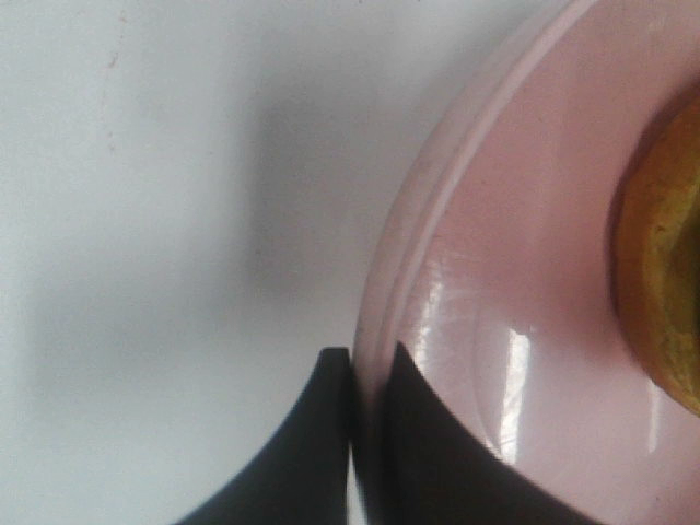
what depth is the pink plate at (513, 273) at
(Unit: centimetres) Digits only. -> 13.0
Distance between pixel (410, 380) and the pink plate at (513, 273) please
(Unit: centimetres) Digits only. -> 4.6
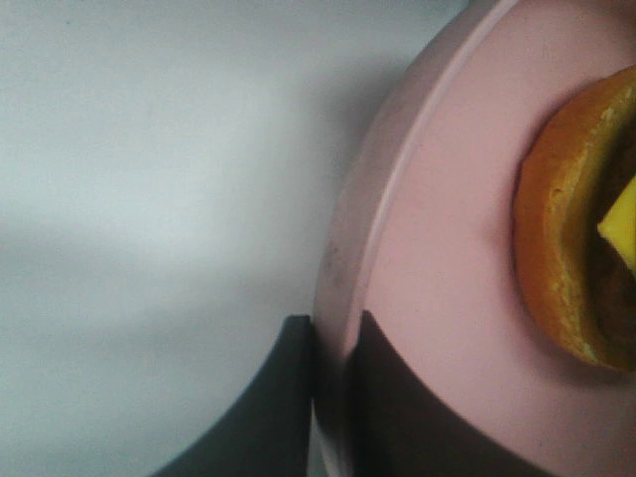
what depth is the plate at (468, 199) at
(Unit: centimetres) Digits only. -> 14.3
Distance between the plate at (468, 199) and pixel (341, 399) please
(Unit: centimetres) Digits only. -> 7.6
